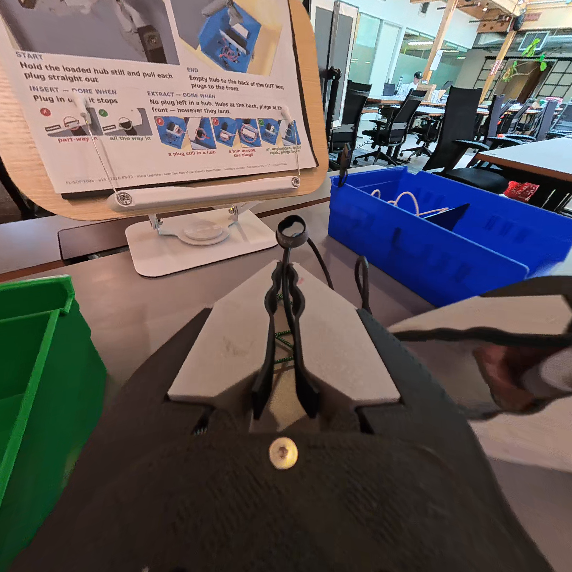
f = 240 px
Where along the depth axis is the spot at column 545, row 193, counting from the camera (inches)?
51.5 in

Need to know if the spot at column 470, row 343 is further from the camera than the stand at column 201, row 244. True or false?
false

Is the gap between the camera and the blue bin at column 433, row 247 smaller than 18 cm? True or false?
false

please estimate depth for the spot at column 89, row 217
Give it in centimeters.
22.9 cm

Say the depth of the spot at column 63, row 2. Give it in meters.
0.199 m

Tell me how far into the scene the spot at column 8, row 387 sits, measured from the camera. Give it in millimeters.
191 mm

